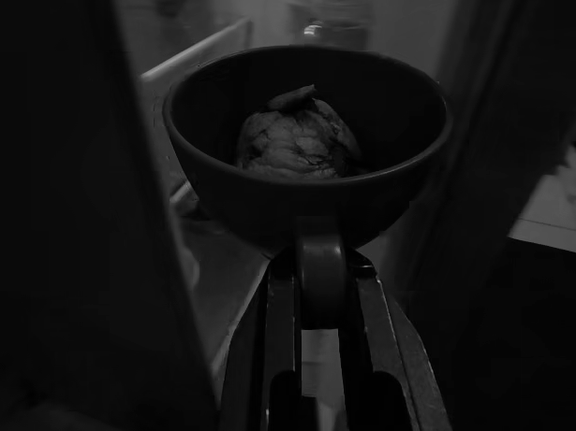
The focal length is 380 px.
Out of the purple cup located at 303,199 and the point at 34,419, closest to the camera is the purple cup located at 303,199.
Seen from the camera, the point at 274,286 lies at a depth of 3 in.
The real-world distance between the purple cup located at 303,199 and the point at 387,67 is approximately 4 in.
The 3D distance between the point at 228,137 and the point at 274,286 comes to 4 in.
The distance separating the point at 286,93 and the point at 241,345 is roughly 5 in.
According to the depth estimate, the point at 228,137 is 7 in from the camera.
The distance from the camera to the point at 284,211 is 4 in.
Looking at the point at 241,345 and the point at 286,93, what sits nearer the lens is the point at 241,345.
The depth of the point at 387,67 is 6 in.
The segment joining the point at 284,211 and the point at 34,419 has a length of 41 in.
